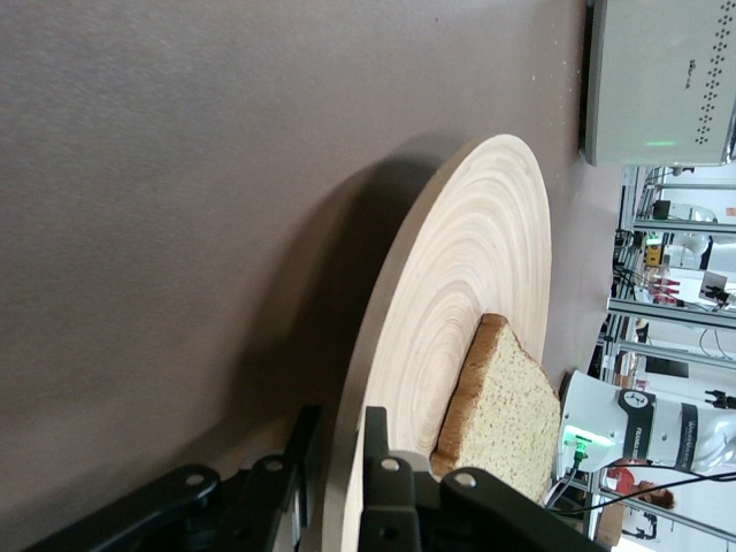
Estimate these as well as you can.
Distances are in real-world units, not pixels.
Q1. how far the spot at pixel <20, 193> from the spot at pixel <537, 323>
A1. 35.1cm.

Q2. how far away is the spot at pixel <251, 484> from the camera in this shot
A2. 10.9cm.

Q3. Determine whether the spot at pixel <544, 245> is located at a distance greater than 80cm from the camera. Yes or no?
A3. No.

Q4. what depth is the spot at pixel <537, 323> at
A4. 36.9cm.

Q5. Tell me the distance from the viewpoint to the spot at pixel <20, 193>.
A5. 9.7cm.

Q6. Say the depth of the spot at pixel <684, 140>.
A6. 56.9cm.

